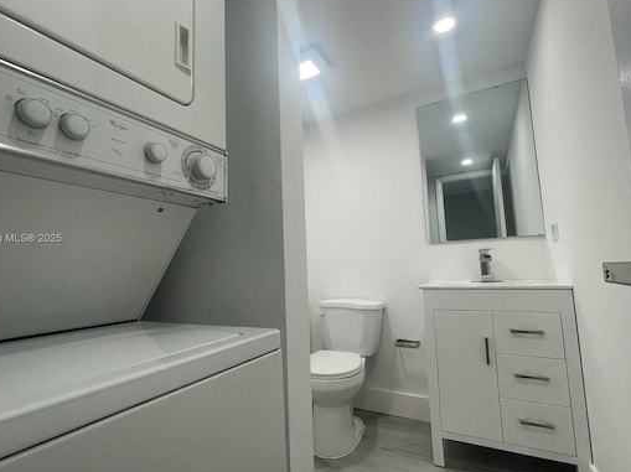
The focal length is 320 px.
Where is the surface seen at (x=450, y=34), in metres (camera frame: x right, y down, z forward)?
(0.73, -1.10, 1.80)

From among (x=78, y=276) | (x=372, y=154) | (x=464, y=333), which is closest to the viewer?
(x=78, y=276)

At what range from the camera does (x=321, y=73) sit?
2081mm

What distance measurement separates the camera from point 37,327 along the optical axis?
24.3 inches

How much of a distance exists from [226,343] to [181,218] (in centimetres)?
37

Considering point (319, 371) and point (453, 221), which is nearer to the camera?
point (319, 371)

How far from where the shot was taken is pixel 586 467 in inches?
54.8

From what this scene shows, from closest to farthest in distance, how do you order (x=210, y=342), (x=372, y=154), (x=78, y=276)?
1. (x=210, y=342)
2. (x=78, y=276)
3. (x=372, y=154)

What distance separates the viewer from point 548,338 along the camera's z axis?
1.50 m

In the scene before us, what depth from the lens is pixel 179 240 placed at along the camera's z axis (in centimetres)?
82

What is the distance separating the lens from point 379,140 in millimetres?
2451

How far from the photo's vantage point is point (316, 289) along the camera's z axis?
2.57 metres

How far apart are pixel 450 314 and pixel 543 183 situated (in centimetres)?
97

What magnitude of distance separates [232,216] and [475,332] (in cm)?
135

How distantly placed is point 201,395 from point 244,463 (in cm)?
16

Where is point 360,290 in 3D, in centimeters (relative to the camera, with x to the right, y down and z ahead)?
(32, 41, 241)

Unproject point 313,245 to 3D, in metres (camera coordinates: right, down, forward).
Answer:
(-0.03, 0.08, 2.61)

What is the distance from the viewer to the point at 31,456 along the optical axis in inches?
10.6

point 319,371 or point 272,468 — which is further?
point 319,371

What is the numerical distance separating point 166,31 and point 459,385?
72.3 inches

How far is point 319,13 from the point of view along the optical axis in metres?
1.62

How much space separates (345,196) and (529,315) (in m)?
1.43

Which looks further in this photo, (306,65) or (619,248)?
(306,65)
